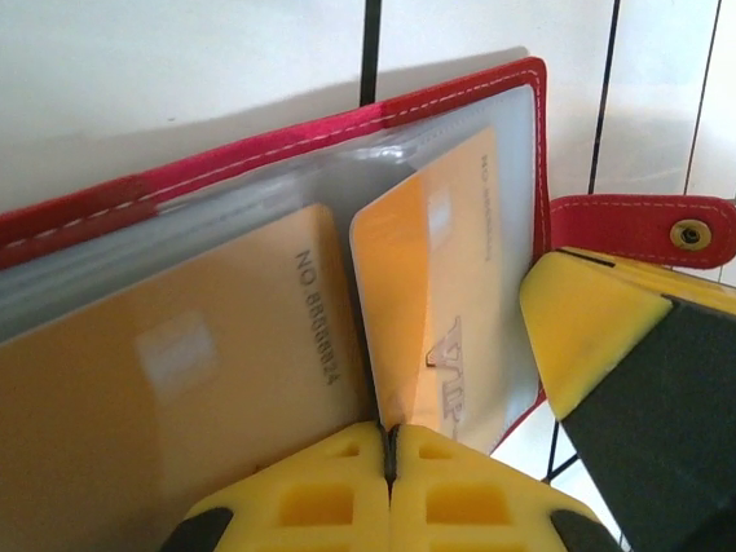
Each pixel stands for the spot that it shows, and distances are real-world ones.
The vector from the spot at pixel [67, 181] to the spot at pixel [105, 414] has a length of 1.2 inches.
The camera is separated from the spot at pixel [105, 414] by 2.5 inches.
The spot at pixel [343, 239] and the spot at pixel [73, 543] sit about 2.1 inches from each other.
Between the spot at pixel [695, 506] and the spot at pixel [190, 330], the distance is 3.9 inches.
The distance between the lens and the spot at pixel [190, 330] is 2.6 inches.
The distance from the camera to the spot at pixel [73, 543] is 2.5 inches.
